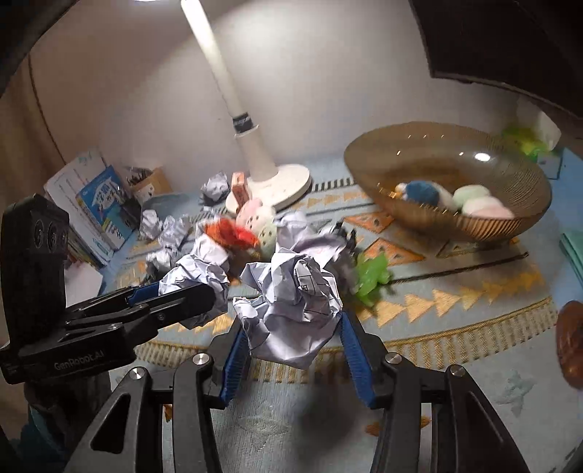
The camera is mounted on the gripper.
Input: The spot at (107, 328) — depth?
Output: 2.8 inches
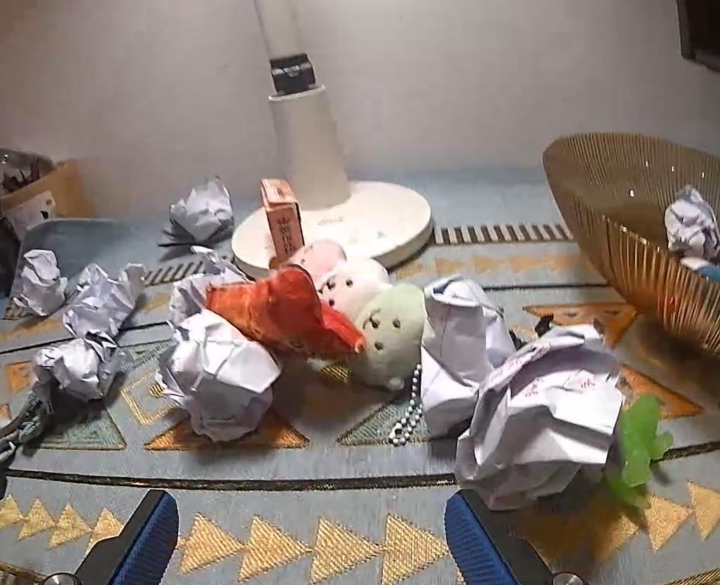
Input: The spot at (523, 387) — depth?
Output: 5.0 inches
